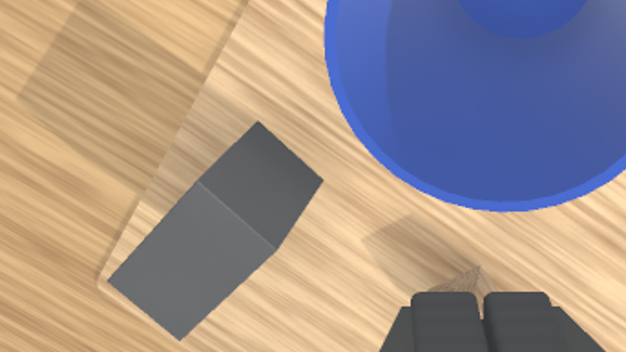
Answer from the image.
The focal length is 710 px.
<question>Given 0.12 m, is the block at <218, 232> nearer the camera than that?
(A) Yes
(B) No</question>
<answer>(B)</answer>
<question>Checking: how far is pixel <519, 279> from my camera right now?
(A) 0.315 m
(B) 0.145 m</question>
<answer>(A)</answer>
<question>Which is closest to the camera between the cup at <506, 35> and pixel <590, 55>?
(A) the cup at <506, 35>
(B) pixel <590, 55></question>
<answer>(B)</answer>
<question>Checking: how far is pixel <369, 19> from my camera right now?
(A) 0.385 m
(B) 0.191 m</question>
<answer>(B)</answer>
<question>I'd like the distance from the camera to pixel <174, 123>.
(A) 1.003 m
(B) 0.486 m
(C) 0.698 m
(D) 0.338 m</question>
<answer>(D)</answer>
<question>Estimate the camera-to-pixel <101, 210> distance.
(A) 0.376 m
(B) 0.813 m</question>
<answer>(A)</answer>
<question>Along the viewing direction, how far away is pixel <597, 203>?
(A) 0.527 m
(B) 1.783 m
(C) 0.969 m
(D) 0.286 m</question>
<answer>(D)</answer>
